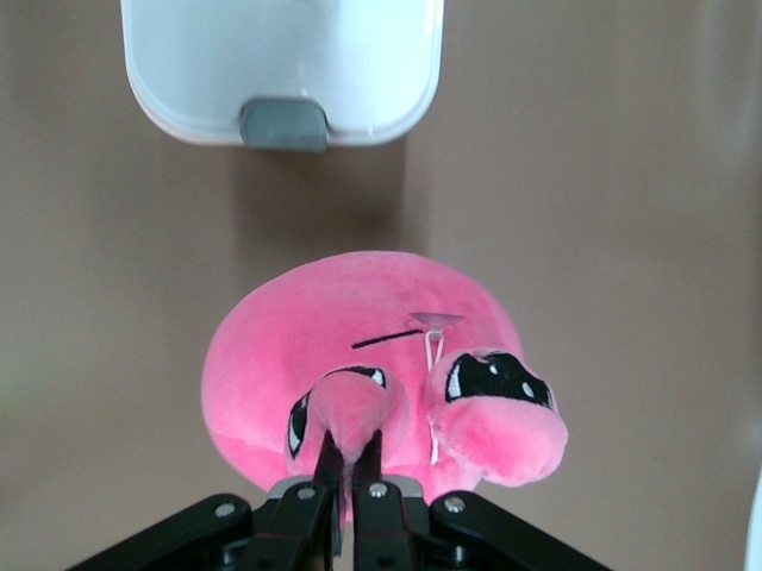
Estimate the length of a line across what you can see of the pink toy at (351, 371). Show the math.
Physical span ≈ 20.6 cm
Edge pixels: (206, 360), (549, 387)
Apparent span = √((549 - 206)² + (387 - 360)²) = 344 px
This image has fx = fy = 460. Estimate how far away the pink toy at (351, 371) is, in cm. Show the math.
Depth = focal length × physical span / apparent span = 460 × 20.6 / 344 = 27.5 cm
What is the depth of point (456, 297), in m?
0.30
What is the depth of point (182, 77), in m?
0.34
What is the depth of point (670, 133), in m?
0.50
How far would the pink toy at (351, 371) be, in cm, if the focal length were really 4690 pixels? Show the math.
Depth = focal length × physical span / apparent span = 4690 × 20.6 / 344 = 280.9 cm
